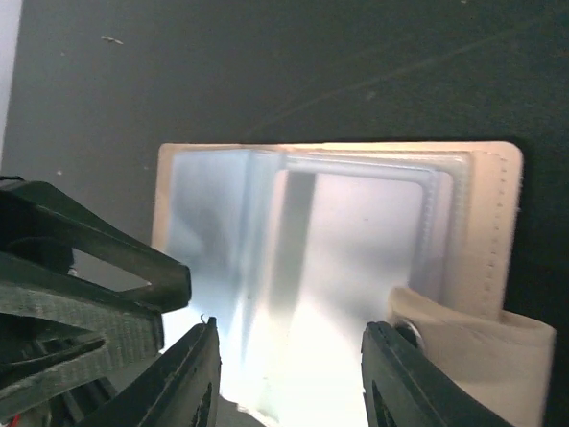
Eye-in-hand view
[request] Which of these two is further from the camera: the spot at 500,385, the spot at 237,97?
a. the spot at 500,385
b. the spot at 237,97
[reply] b
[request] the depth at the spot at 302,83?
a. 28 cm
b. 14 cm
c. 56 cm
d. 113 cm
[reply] b
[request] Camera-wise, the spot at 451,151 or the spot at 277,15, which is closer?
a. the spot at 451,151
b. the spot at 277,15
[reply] a
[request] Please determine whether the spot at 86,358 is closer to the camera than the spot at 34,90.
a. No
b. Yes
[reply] b
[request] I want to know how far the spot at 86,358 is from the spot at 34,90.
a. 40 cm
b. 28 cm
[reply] a
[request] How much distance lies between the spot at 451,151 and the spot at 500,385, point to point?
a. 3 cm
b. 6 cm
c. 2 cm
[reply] b
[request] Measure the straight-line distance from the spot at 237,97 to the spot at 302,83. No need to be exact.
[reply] 4 cm
